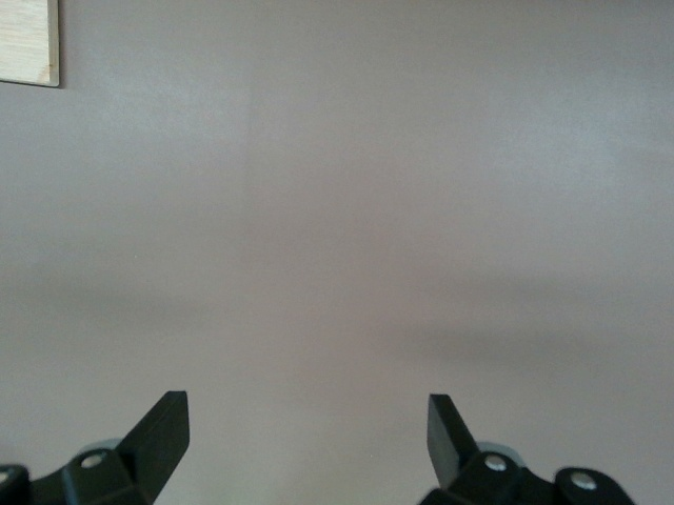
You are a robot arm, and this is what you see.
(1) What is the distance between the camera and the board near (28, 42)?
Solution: Roughly 0.482 m
